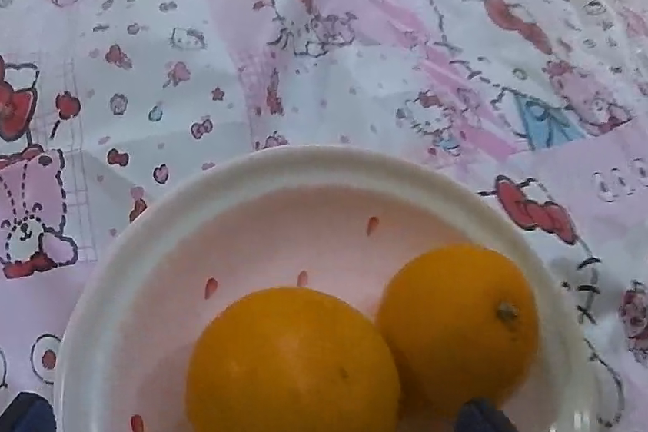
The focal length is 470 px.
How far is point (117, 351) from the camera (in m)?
0.150
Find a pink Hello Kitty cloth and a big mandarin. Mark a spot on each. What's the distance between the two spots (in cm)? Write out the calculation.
Pink Hello Kitty cloth: pixel (56, 8), depth: about 22.7 cm
Big mandarin: pixel (290, 376), depth: about 11.8 cm
Difference in the image plane: about 21.4 cm
Depth difference = 22.7 - 11.8 = 10.9 cm
Distance = sqrt(difference in the image plane^2 + depth difference^2) = sqrt(21.4^2 + 10.9^2) = 24.0 cm
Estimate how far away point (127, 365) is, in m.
0.152
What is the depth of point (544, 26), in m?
0.259
